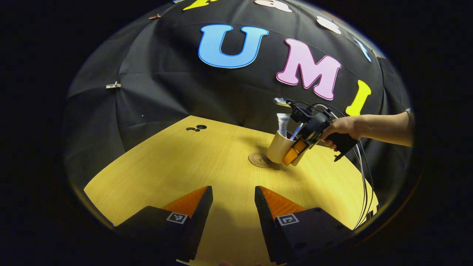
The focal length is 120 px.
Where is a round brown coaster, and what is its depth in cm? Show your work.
Pixel: (260, 160)
Opposite edges: (248, 157), (271, 163)
Size in pixels = sqrt((271 - 248)**2 + (163 - 157)**2) = 24 px
True size ~ 8.8 cm
Depth = focal length * true size / size in pixels = 120 * 8.8 / 24 = 44.0 cm
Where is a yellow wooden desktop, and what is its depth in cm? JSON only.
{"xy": [177, 170], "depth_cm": 28.1}
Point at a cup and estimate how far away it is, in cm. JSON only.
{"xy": [279, 147], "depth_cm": 33.6}
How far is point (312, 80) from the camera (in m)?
0.437
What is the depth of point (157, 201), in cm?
17.0
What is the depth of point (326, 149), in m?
0.642
